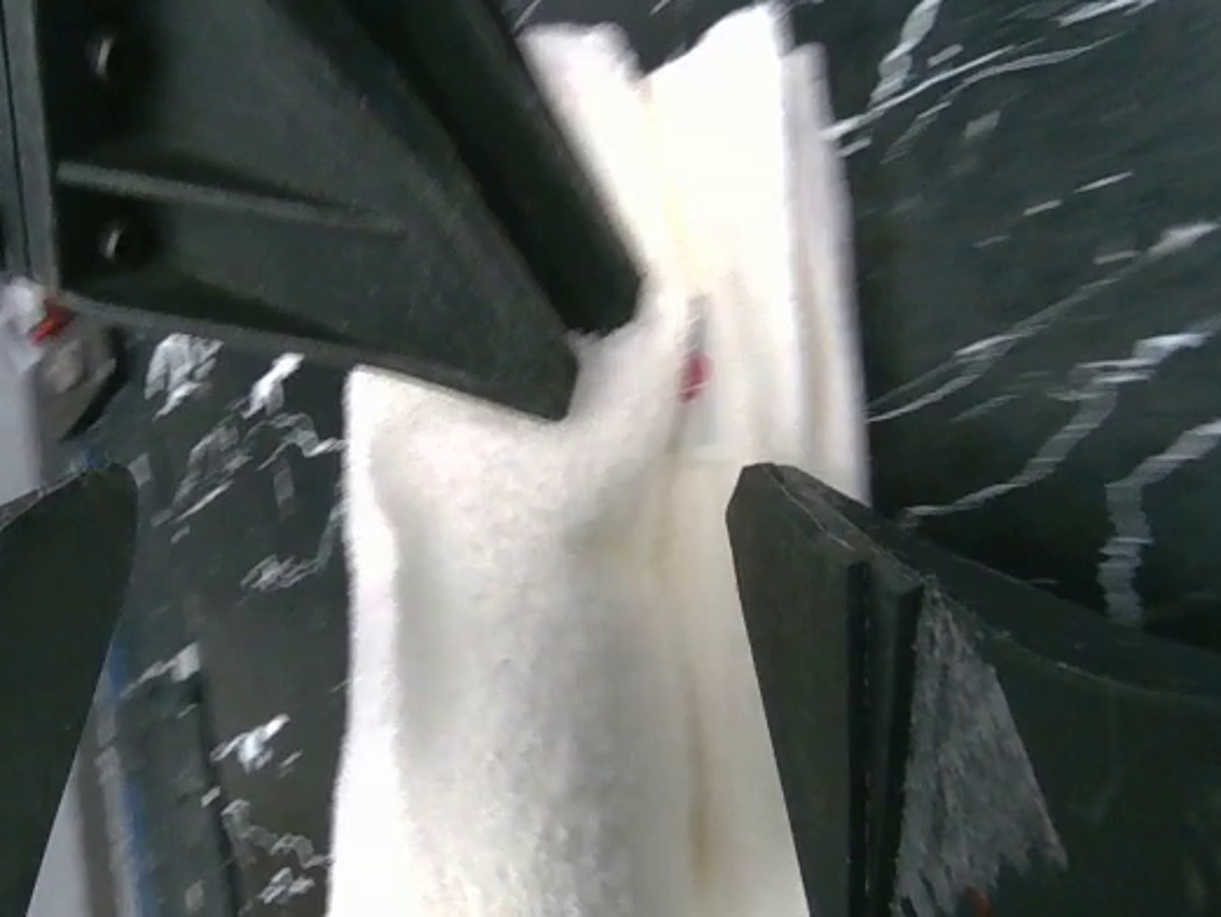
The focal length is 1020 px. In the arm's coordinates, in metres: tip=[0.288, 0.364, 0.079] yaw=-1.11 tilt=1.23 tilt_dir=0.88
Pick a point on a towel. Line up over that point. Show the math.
Towel: pixel (557, 789)
Spot straight below the gripper: (493, 485)
Gap right in the image ≈ 0.012 m
Gap up in the image ≈ -0.044 m
Image right, in the arm's axes = (cos(yaw), sin(yaw)) = (cos(-1.11), sin(-1.11)) = (0.445, -0.896)
Image up, in the arm's axes = (-sin(yaw), cos(yaw)) = (0.896, 0.445)
Move = gap right × image right + gap up × image up = 0.012 × (0.445, -0.896) + (-0.044) × (0.896, 0.445) = (-0.034, -0.030) m
New position = tip + move = (0.288, 0.364) + (-0.034, -0.030) = (0.254, 0.334) m
Length of the move = √((-0.034)² + (-0.030)²) = 0.045 m
Lined up before the move (within 0.02 m)? 0.045 ≥ 0.02, so no
